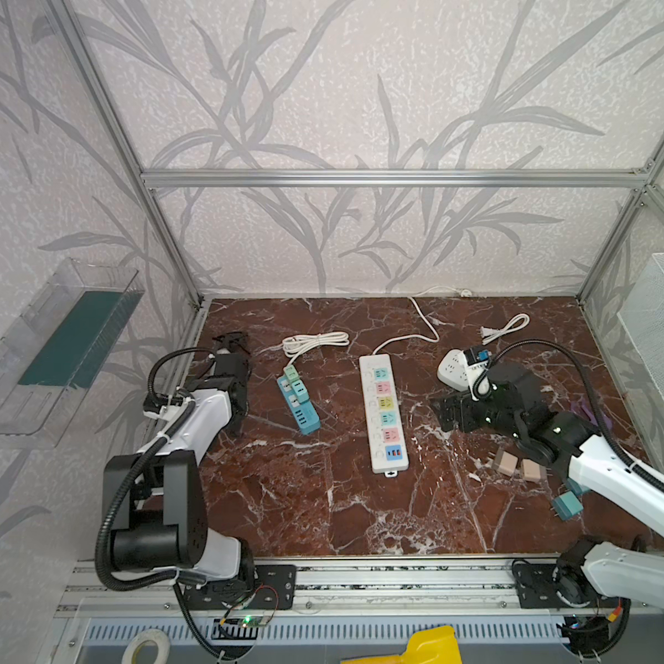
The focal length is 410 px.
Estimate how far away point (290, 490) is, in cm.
87.8
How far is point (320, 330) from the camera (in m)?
1.173
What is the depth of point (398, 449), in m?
0.907
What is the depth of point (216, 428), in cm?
61.2
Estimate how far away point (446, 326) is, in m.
1.177
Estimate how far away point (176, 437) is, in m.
0.506
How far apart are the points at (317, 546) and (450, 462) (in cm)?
33.0
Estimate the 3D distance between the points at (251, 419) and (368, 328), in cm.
40.4
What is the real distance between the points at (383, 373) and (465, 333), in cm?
28.9
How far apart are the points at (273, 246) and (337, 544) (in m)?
0.781
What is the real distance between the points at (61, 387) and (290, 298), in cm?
71.9
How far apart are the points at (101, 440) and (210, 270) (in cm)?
55.0
